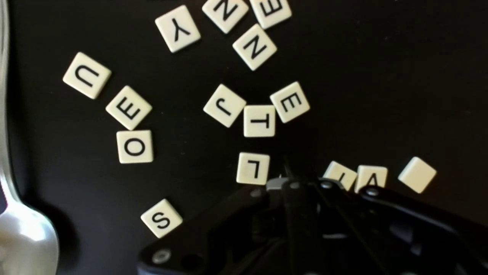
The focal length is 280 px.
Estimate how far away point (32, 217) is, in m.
0.159
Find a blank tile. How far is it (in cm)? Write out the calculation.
Location: (417, 174)
Endpoints: (408, 187), (426, 163)
Span in the image = sqrt((426 - 408)^2 + (187 - 163)^2) = 30 px
Real span: about 1.9 cm
Distance = focal length * real span / span in the image = 280 * 1.9 / 30 = 17.7 cm
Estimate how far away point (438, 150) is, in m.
0.184
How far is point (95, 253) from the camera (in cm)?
17.5
